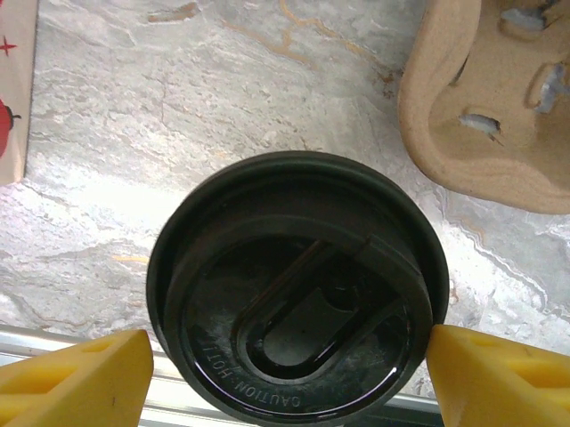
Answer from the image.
**Question:** What distance separates the pulp carrier near column 499, row 98 from the takeout coffee near column 293, row 285, in cm?
**Answer:** approximately 15.1 centimeters

**Question:** Determine whether the pulp carrier near column 499, row 98 is located at a distance greater than 7 centimeters from the camera. Return a boolean.
**Answer:** true

**Question:** Give an estimate of the distance between the surface at column 274, row 302 and the surface at column 271, row 36. (in cm)
**Answer:** approximately 12.9 centimeters

**Question:** Judge whether the takeout coffee near column 293, row 285 lies more than 3 centimeters away from the camera. Return a boolean.
**Answer:** true

**Question:** Given the surface at column 271, row 36 and the surface at column 223, row 326, return the one closer to the camera.
**Answer:** the surface at column 223, row 326

